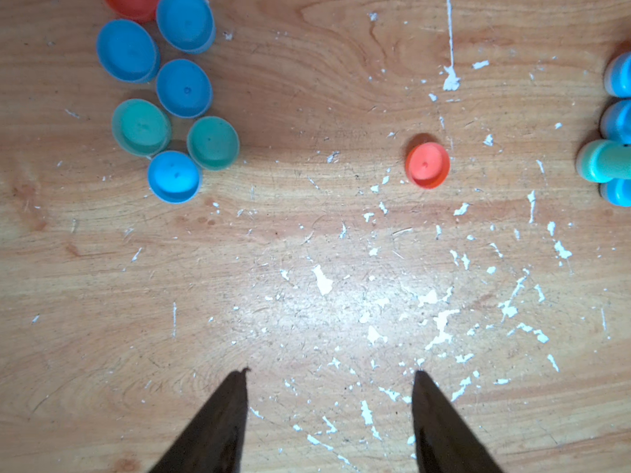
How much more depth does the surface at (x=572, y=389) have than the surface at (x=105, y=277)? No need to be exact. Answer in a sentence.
How much farther the surface at (x=572, y=389) is than the surface at (x=105, y=277) from the camera: 3 inches.
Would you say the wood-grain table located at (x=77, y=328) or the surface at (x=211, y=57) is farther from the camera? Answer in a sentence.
Of the wood-grain table located at (x=77, y=328) and the surface at (x=211, y=57), the more remote from the camera is the wood-grain table located at (x=77, y=328).
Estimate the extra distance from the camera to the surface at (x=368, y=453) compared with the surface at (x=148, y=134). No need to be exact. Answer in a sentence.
The surface at (x=368, y=453) sits deeper in the scene than the surface at (x=148, y=134), by 3 inches.
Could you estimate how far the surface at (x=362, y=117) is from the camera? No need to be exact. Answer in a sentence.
The surface at (x=362, y=117) lies at roughly 7 inches from the camera.
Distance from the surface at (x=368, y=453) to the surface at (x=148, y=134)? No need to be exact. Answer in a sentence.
Measured in 3D, the distance from the surface at (x=148, y=134) to the surface at (x=368, y=453) is 10 inches.
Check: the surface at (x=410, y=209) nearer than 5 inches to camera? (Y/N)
N
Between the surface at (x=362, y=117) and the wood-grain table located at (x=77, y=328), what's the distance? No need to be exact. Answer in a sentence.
The surface at (x=362, y=117) and the wood-grain table located at (x=77, y=328) sit about 8 inches from each other.
